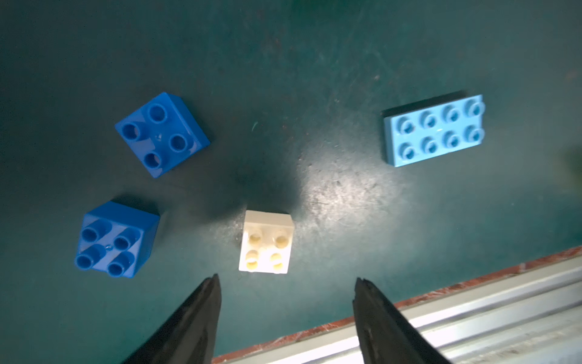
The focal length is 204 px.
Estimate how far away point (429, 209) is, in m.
0.156
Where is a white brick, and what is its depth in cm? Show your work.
Pixel: (266, 243)
Endpoints: (242, 240), (291, 245)
Size in the image = √((291 − 242)² + (245 − 240)²) = 49 px
True size ≈ 3.0 cm
Distance from the camera = focal length × true size / size in the image = 204 × 3.0 / 49 = 12.5 cm
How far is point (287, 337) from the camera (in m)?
0.167
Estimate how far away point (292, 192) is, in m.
0.140
